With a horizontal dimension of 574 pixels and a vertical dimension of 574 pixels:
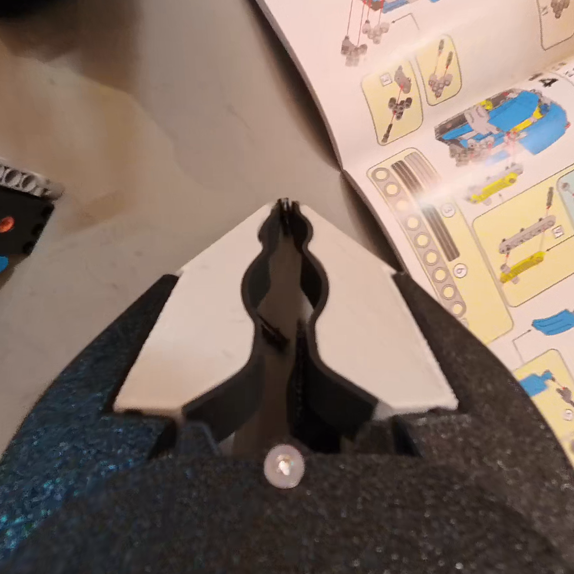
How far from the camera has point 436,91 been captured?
0.14 m

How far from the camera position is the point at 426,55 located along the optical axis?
0.13m

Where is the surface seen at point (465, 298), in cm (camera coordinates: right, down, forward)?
(7.5, 0.3, 14.7)

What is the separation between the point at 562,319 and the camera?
0.507 ft

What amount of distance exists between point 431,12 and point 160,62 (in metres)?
0.12

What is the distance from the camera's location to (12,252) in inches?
5.44

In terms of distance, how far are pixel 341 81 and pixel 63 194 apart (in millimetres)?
128

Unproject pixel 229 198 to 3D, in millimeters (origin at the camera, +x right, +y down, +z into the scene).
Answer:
(-26, -41, 151)

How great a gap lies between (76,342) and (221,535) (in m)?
0.13

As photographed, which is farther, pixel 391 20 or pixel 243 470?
pixel 391 20

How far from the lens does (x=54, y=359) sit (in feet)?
0.50

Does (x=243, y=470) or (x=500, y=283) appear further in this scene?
(x=500, y=283)

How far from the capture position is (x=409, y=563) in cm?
4.7

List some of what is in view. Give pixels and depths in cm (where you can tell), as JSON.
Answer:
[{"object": "open white instruction booklet", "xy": [459, 96], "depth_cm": 14.5}, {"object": "tiny black plastic pin", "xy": [284, 207]}]

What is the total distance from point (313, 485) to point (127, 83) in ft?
0.55

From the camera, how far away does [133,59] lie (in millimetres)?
145

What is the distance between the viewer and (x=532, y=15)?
13.4 cm
